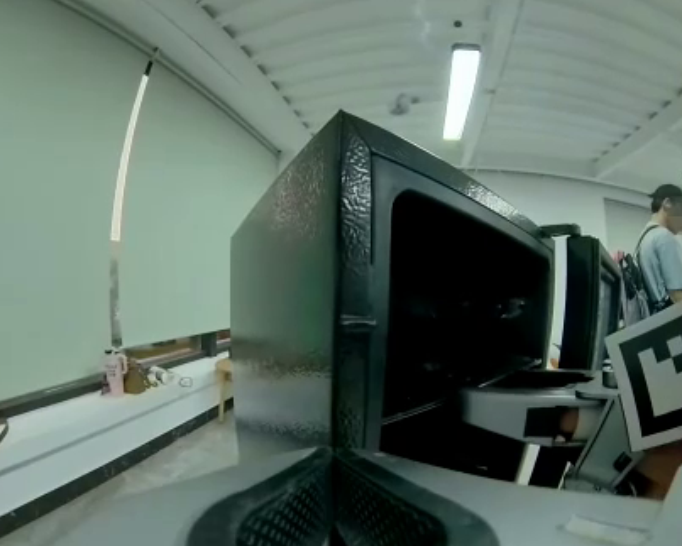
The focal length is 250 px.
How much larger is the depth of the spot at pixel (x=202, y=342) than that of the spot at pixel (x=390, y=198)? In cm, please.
167cm.

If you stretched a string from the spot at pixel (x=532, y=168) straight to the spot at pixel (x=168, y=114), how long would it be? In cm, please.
411cm.

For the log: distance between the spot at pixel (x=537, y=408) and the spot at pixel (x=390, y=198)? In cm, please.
16cm.

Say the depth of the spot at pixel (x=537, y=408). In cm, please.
13cm.

